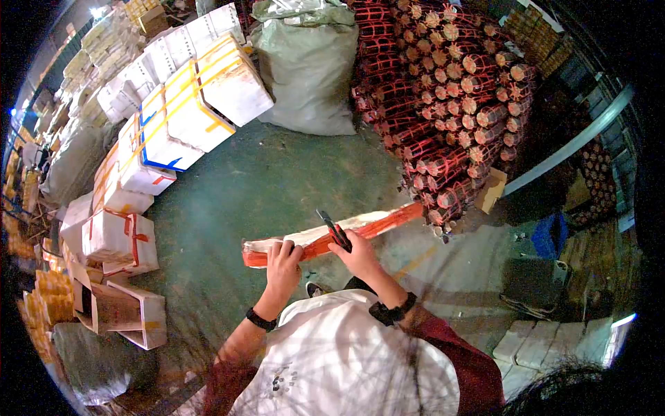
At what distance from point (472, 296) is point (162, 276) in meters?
2.687

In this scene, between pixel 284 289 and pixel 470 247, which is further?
pixel 470 247

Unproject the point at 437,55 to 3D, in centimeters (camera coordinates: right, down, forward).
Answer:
(87.5, -116.4, 119.5)

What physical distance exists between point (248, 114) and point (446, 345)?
62.52 inches

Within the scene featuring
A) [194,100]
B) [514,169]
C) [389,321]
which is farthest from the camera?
[514,169]

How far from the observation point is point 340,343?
309mm

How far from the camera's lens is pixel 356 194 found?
68.63 inches

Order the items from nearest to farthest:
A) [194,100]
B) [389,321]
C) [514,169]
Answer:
1. [389,321]
2. [194,100]
3. [514,169]

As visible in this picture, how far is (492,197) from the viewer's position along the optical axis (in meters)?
1.587

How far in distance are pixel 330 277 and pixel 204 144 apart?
137.3 centimetres

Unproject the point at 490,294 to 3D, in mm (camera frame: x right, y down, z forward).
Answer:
(1568, 867, 1443)

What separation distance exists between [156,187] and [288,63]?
1459mm

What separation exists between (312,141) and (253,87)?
0.849 metres

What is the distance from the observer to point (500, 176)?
153.8 centimetres

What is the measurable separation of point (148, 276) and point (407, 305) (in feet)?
6.589

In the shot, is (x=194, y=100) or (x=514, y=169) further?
(x=514, y=169)

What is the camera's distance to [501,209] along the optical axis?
1593 mm

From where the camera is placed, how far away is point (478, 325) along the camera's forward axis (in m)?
1.317

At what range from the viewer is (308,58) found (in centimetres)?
115.0

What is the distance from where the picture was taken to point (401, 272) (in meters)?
1.580

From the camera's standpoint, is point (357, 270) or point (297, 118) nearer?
point (357, 270)

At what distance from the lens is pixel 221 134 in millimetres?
1370

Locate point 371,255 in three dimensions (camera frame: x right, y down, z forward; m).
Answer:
(0.103, 0.116, 0.468)
